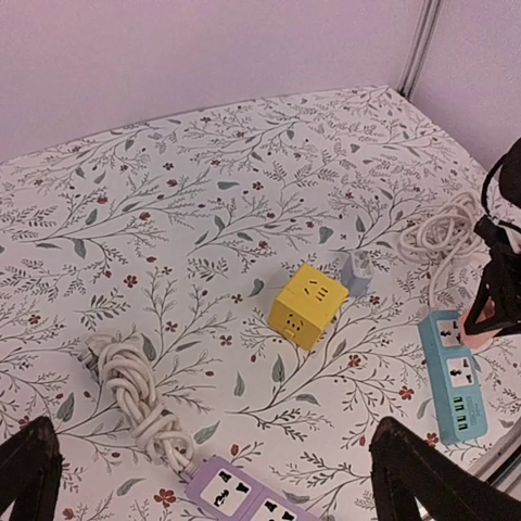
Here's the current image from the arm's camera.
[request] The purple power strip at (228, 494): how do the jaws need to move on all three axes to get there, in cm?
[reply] right by 1.2 cm, down by 21.8 cm, forward by 10.1 cm
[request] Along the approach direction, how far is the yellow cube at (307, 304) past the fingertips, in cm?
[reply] ~24.3 cm
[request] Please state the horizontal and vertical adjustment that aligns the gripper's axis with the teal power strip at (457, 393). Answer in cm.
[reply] right by 26.5 cm, down by 18.7 cm
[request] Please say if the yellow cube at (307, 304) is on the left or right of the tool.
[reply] right
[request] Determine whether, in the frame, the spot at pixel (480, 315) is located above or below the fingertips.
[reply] above
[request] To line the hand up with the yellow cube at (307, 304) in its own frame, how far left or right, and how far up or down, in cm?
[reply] right by 9.2 cm, down by 10.8 cm
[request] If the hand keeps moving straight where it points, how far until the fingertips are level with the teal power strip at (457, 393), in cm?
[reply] ~17.1 cm
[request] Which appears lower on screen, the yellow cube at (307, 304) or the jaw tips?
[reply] the jaw tips
